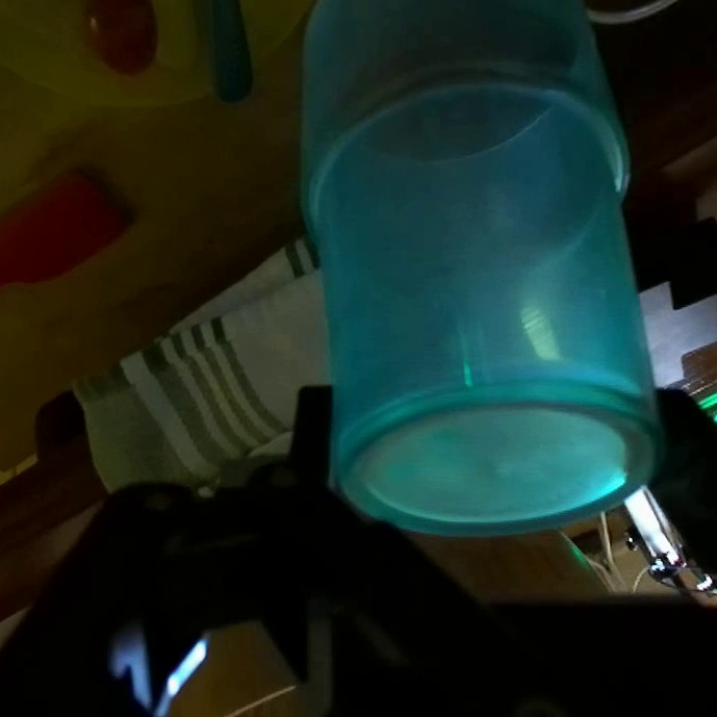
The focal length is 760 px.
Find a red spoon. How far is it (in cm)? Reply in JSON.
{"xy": [125, 36], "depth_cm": 38.8}
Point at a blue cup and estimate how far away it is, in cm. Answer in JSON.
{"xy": [494, 432], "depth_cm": 13.8}
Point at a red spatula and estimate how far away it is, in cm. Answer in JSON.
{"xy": [65, 224], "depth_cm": 46.6}
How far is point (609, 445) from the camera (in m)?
0.14
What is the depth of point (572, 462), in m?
0.15
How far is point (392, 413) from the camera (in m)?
0.14
